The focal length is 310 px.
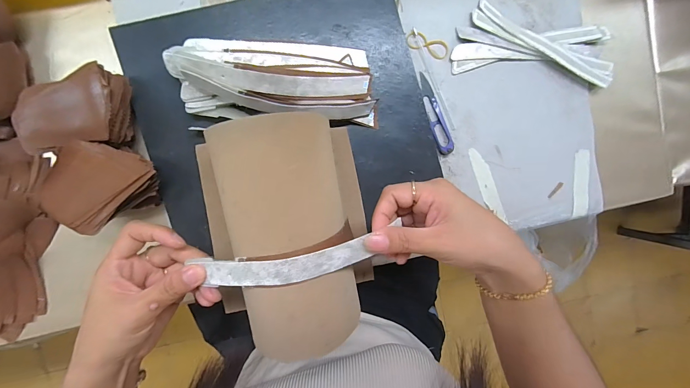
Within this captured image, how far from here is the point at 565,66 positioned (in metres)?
0.37

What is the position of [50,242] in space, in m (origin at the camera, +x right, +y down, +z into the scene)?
(-0.331, 0.055, 0.350)

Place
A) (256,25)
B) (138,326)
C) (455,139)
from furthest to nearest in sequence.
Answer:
1. (455,139)
2. (256,25)
3. (138,326)

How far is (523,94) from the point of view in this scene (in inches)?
15.07

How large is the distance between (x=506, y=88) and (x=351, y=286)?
30.5cm

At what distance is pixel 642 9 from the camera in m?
0.40

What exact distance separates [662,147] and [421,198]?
0.40 metres

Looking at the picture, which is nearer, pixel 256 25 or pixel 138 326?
pixel 138 326

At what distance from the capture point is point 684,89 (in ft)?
1.36

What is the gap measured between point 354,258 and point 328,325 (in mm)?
54

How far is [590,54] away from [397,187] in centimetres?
34.3

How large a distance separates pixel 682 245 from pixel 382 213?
1338 millimetres

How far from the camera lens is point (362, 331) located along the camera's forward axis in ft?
1.19

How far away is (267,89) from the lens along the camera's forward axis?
0.30m

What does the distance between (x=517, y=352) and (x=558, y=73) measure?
331mm

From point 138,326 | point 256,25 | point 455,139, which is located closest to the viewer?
point 138,326

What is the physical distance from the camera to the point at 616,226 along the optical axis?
4.078 feet

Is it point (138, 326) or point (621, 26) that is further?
point (621, 26)

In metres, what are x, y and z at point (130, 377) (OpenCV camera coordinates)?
(-0.182, 0.156, 0.264)

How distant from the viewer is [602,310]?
1.43m

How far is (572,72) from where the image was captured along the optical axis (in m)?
0.38

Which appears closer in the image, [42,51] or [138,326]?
[138,326]

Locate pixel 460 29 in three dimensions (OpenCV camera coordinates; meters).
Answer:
(0.136, -0.194, 0.368)
